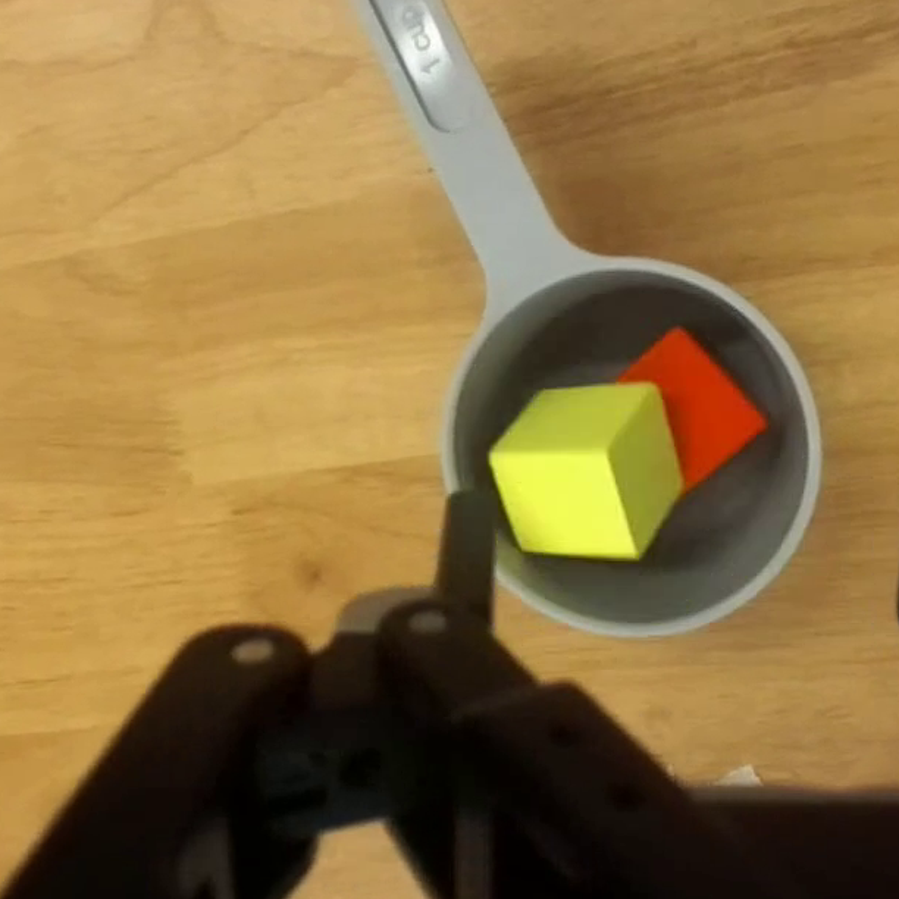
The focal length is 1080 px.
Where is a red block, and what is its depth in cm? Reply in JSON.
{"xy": [710, 412], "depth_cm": 26.3}
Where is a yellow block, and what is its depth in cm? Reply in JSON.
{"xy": [570, 491], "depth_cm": 24.4}
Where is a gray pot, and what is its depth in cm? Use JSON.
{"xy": [733, 542], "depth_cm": 27.4}
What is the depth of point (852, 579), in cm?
29.4
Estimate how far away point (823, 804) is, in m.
0.10
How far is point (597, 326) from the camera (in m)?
0.29
